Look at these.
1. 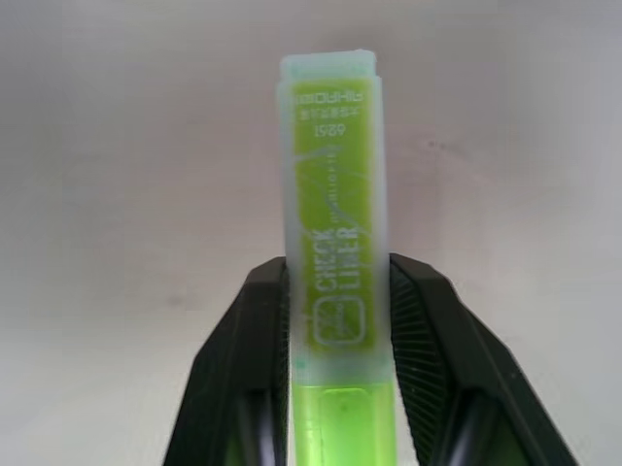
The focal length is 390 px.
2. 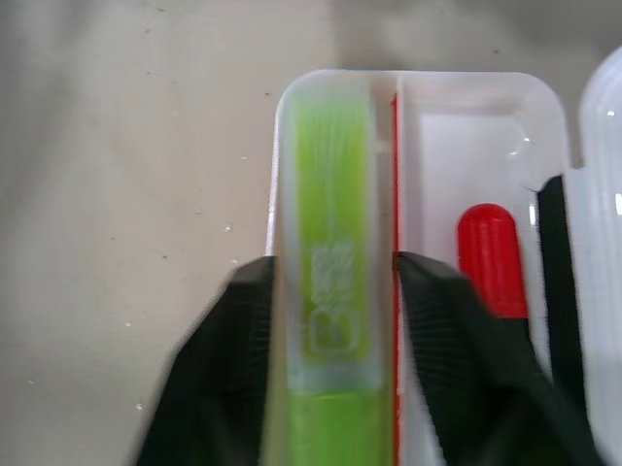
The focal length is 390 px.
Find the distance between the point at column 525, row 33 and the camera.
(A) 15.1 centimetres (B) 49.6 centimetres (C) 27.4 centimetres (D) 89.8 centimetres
(A)
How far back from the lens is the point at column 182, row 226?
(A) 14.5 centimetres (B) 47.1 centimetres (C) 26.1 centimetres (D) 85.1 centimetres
(A)
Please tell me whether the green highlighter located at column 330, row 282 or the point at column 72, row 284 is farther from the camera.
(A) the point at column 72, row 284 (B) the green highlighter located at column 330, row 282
(A)
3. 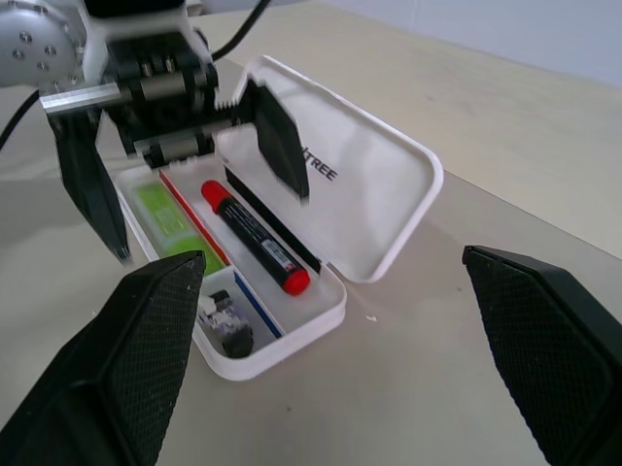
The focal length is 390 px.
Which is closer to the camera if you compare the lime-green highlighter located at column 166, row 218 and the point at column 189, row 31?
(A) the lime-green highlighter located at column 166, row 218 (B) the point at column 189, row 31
(B)
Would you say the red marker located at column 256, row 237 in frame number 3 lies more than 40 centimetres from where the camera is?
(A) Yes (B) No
(B)
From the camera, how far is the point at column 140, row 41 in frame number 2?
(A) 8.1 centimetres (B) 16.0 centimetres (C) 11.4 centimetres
(B)
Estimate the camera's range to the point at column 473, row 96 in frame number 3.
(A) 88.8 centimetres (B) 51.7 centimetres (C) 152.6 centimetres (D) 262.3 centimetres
(B)
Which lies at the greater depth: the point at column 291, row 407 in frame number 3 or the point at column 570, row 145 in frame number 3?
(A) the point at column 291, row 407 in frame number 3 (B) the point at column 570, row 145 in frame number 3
(B)
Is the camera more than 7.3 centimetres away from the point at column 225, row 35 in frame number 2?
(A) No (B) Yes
(B)
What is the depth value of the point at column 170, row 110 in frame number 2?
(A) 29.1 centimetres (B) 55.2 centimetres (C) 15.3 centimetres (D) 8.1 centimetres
(C)
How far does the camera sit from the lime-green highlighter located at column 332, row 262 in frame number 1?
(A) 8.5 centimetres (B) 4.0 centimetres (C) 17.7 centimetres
(A)
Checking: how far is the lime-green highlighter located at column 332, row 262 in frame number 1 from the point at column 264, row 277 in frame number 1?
1.6 centimetres.
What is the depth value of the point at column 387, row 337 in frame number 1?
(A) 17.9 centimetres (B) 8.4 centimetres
(B)
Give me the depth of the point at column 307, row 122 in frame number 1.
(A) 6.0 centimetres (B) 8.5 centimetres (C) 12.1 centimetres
(B)
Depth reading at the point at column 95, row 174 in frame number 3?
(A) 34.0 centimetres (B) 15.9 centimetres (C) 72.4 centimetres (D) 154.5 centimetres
(B)
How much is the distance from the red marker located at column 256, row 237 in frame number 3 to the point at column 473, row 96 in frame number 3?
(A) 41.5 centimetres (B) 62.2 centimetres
(A)
